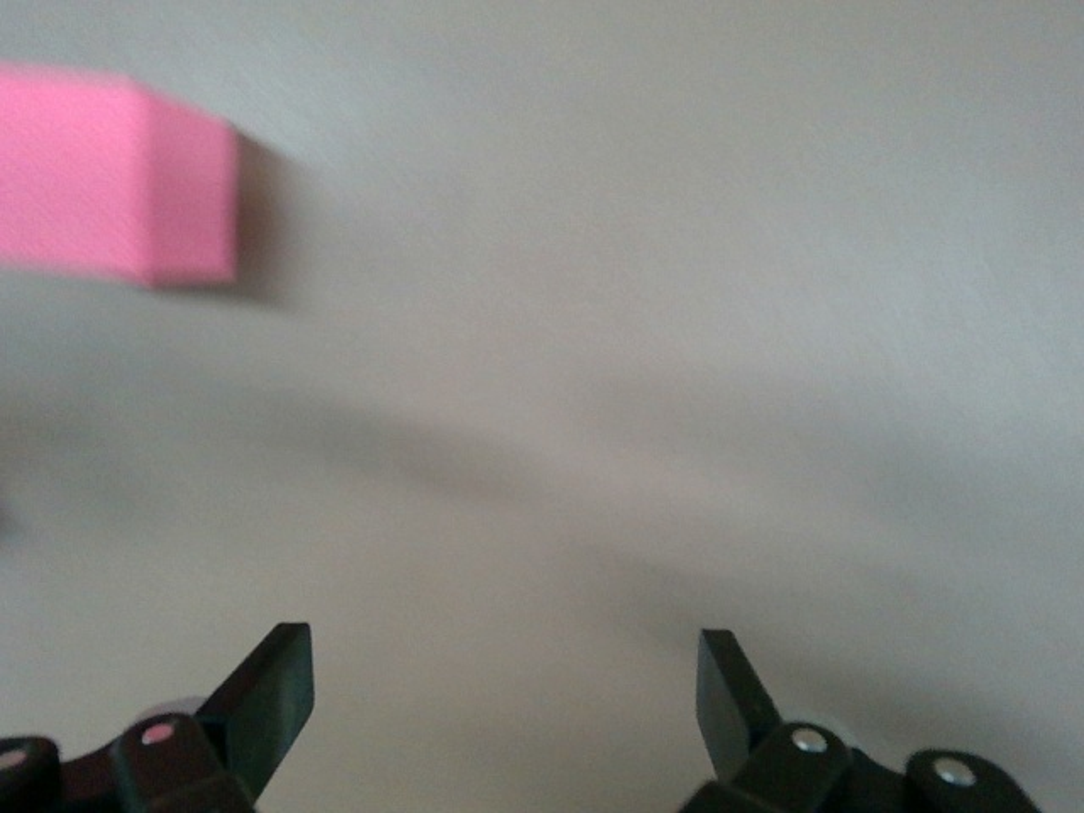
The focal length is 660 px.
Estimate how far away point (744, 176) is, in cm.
25.9
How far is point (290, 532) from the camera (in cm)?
29.6
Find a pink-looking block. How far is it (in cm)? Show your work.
Pixel: (110, 173)
Edges: (105, 275), (130, 80)
Size in the image = sqrt((130 - 105)^2 + (275 - 80)^2) = 197 px
Actual size ≈ 6.2 cm
Distance = focal length * actual size / size in the image = 660 * 6.2 / 197 = 20.8 cm
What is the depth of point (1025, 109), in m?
0.251
